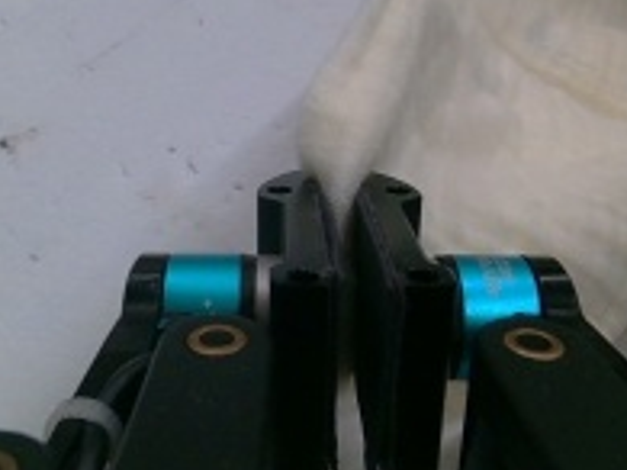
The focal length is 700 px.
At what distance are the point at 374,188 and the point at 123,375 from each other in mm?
50

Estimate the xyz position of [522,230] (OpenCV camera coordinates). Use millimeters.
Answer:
(46, -1, 159)

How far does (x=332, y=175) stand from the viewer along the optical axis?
117 mm

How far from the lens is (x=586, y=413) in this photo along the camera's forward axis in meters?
0.064

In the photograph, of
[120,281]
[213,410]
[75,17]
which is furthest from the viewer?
[75,17]

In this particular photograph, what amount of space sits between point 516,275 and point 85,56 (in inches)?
7.80

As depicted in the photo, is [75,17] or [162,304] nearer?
[162,304]

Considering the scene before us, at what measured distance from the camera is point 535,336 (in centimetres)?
7.5

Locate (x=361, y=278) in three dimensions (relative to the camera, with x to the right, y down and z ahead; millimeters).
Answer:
(6, 6, 92)

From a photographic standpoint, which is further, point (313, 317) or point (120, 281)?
point (120, 281)

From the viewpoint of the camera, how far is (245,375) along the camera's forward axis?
0.067 metres

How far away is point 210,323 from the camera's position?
0.245 ft

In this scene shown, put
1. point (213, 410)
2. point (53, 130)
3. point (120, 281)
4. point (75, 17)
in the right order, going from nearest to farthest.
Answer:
point (213, 410), point (120, 281), point (53, 130), point (75, 17)

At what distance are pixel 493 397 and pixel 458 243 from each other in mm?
94

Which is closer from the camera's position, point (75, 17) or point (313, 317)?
point (313, 317)

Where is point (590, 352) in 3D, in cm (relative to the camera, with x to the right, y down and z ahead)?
(2.7, 1.2, 7.3)

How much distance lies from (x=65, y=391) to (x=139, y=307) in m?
0.107

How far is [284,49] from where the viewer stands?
25.4 centimetres

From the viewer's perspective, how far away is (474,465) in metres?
0.075

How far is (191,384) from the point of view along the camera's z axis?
65 millimetres

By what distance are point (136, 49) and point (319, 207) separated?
0.558ft

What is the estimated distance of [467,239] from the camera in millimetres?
161

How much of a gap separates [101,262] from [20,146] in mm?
51
